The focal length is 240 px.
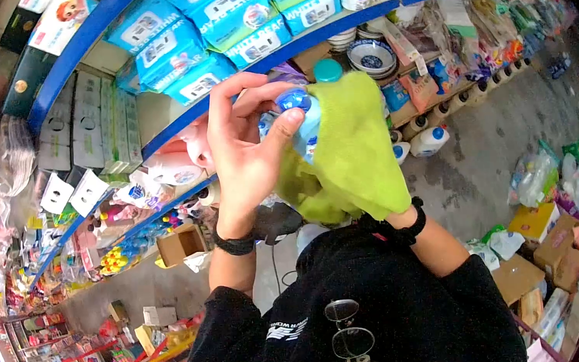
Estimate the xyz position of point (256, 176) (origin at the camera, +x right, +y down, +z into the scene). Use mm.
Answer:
(-27, -3, 197)

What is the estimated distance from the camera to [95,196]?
0.444 meters

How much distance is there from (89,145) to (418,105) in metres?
1.438

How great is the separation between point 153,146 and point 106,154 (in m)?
0.146

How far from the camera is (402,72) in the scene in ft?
2.577

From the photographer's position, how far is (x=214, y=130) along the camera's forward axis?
0.605 feet

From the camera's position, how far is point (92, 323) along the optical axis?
6.085 feet

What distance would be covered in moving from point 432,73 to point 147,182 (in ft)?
5.160

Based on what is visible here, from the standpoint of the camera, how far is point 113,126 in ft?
1.736

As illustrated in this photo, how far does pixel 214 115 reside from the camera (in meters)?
0.180

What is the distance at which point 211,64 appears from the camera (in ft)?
1.609

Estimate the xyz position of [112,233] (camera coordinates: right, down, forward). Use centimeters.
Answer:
(-96.7, 27.9, 101.4)

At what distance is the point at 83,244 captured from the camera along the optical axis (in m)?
0.905

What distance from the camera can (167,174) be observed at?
87.5 cm

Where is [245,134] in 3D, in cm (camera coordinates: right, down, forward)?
(-4.2, -4.6, 22.6)
